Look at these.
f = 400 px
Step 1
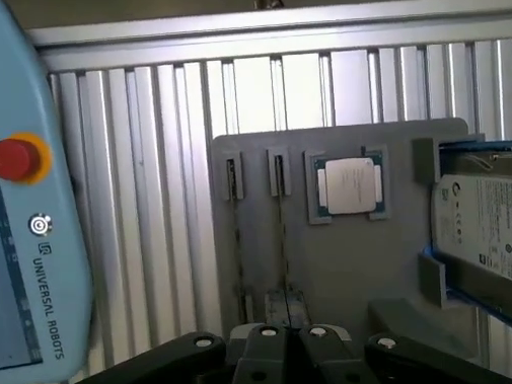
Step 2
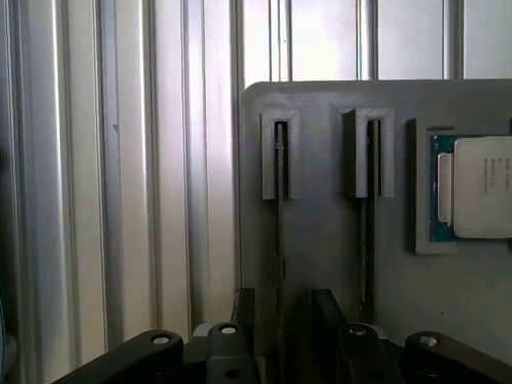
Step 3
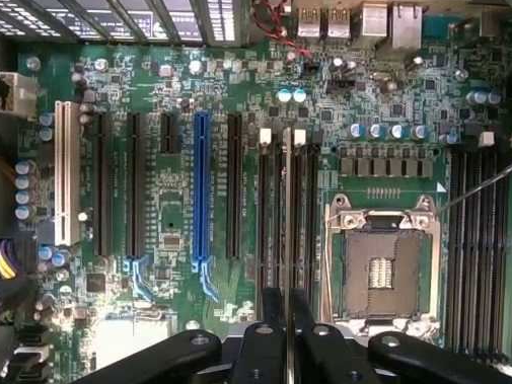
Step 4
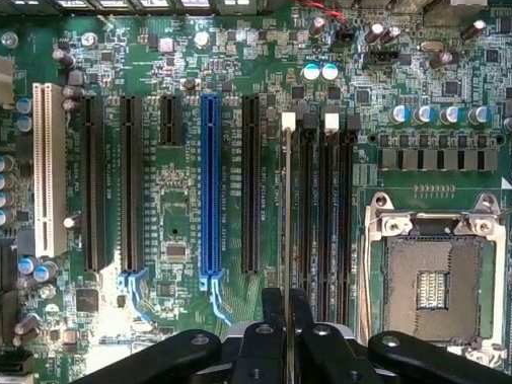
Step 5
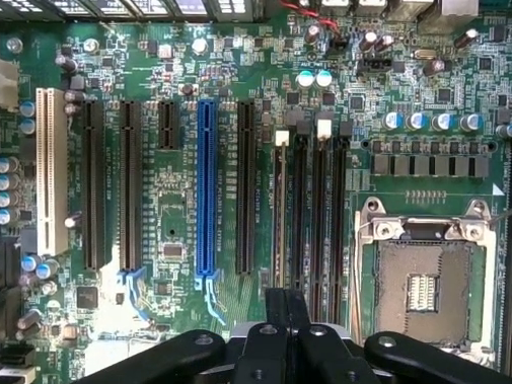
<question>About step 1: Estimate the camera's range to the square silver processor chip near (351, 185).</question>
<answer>That's 30.8 centimeters.</answer>
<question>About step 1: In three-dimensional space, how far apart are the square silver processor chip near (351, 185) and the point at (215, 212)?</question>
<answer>Roughly 11.1 centimeters.</answer>
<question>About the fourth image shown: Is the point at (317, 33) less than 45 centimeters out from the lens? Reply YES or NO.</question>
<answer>YES.</answer>
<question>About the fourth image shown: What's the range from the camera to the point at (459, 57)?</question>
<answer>20.3 centimeters, roughly.</answer>
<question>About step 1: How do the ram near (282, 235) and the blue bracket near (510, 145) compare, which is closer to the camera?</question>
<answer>The blue bracket sits closer.</answer>
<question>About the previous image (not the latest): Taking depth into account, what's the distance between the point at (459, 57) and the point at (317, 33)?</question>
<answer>I get 7.5 centimeters.</answer>
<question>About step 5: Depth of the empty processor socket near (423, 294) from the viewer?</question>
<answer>Estimated at 21.4 centimeters.</answer>
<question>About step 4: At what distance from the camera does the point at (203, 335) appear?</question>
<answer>Depth: 10.3 centimeters.</answer>
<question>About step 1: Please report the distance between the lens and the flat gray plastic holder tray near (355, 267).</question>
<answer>That's 32.7 centimeters.</answer>
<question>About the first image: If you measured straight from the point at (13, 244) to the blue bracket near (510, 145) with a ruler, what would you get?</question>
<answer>That's roughly 33.9 centimeters.</answer>
